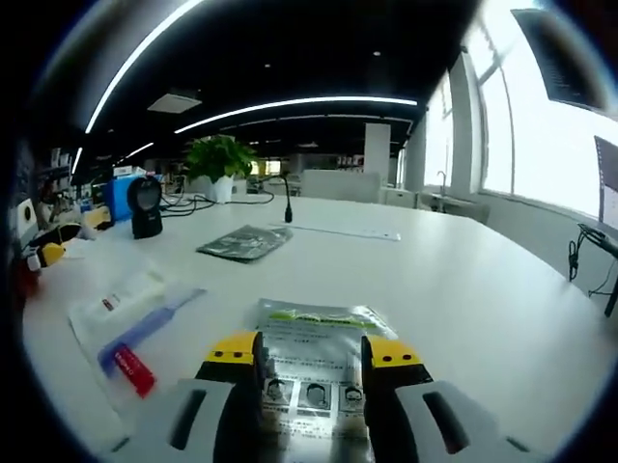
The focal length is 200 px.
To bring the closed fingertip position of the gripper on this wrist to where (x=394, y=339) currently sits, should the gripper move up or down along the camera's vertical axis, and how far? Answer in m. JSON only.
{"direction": "down", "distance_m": 0.022}

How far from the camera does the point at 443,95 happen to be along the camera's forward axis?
2.25 metres

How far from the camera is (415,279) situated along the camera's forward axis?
0.24m

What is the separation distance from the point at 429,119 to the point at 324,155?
2904 mm

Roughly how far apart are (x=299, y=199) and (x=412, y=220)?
0.53 meters

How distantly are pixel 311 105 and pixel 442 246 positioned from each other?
468.3cm

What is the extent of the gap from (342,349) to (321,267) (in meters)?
0.15

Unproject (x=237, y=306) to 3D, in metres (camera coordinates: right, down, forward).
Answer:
(-0.078, 0.063, 0.171)

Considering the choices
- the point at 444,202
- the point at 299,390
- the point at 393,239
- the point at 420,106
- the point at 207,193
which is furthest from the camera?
the point at 420,106

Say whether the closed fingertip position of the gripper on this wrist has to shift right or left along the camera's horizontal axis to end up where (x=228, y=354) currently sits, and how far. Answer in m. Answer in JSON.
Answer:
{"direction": "left", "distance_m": 0.053}

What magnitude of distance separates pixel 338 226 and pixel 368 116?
4804 millimetres

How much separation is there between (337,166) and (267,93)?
273.5 centimetres

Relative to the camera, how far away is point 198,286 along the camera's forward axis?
192mm

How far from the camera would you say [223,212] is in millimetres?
598

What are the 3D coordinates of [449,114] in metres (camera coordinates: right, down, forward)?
(1.882, -1.828, 2.156)

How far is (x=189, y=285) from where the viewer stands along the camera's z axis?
19.2 centimetres

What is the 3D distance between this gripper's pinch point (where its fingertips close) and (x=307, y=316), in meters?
0.04

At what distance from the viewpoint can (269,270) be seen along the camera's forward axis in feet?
0.82

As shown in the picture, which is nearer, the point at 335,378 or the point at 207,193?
the point at 335,378

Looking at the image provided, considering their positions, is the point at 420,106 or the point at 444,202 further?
the point at 420,106

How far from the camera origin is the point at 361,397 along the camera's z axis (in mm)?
87

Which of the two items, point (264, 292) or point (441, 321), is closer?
point (441, 321)

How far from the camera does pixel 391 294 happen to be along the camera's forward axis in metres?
0.21

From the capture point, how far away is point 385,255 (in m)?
0.32

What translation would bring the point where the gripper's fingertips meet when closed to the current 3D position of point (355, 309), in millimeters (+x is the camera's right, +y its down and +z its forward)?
(20, 8, 46)

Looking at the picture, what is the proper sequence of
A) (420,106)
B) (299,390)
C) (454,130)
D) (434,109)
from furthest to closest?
(420,106) > (434,109) > (454,130) > (299,390)

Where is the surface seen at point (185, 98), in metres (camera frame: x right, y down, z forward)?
(-2.496, -2.581, 2.480)
